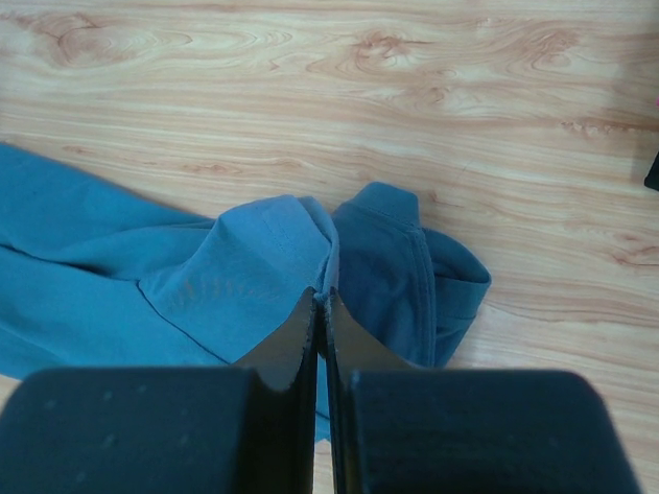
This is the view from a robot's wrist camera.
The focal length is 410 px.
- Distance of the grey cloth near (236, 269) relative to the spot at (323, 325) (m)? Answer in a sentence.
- It's about 0.168 m.
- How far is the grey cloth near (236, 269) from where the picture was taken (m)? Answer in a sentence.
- The depth is 0.270 m.
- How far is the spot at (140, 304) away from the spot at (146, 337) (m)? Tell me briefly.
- Around 0.027 m, point to point.
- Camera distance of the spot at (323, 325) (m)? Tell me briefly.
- Approximately 0.114 m.
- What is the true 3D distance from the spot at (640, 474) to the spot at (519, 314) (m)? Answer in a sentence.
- It's about 0.111 m.
